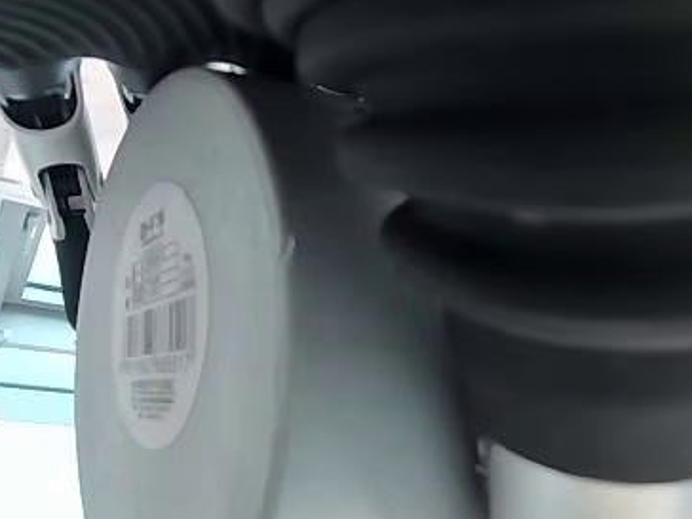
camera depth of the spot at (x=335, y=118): 3.1 inches.
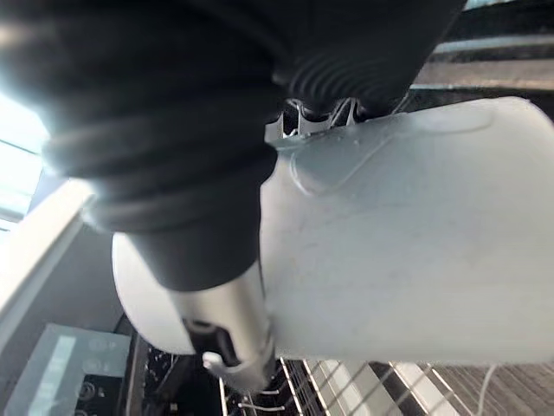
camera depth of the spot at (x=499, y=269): 2.7 inches.
